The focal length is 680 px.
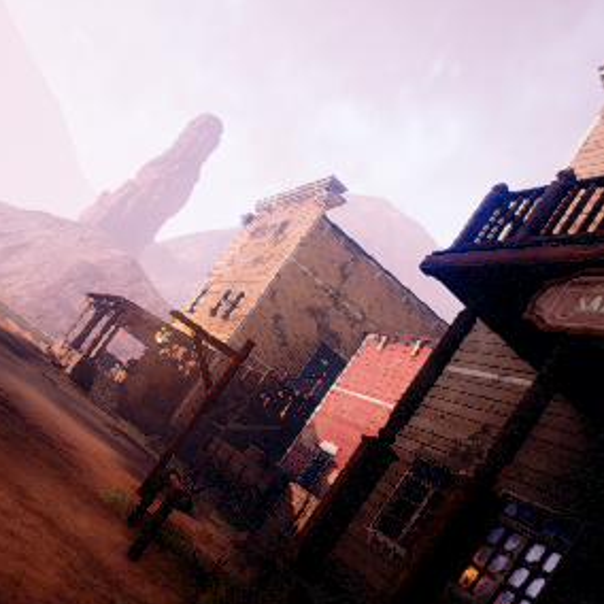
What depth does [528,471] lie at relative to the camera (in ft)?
31.8

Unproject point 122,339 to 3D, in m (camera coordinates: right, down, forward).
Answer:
(-18.56, 3.83, 67.09)

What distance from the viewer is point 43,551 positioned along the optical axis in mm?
5418

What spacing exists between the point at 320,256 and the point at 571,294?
22.0 meters

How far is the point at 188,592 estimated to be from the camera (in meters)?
7.65

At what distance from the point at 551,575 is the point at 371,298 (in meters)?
20.8

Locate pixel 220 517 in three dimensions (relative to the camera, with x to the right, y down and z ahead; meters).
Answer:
(-2.13, 5.43, 16.71)

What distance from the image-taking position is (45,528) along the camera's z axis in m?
6.05

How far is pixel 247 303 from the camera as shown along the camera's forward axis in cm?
2755

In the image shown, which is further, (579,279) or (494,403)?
(494,403)

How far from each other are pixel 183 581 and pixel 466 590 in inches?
146

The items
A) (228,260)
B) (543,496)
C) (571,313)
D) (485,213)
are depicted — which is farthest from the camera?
(228,260)

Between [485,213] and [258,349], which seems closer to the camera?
[485,213]

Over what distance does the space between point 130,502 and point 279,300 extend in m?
18.2

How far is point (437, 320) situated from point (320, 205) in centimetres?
701

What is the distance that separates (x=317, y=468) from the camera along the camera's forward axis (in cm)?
1952

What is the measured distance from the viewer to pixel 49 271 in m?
72.6

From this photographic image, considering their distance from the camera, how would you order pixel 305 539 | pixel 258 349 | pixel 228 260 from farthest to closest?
pixel 228 260 → pixel 258 349 → pixel 305 539

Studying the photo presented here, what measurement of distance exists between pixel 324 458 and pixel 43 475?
12458mm

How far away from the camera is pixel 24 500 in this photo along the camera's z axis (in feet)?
20.9

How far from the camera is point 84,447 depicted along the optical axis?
12202 mm

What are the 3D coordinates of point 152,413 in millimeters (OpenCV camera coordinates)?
(-5818, 4274, 25179)
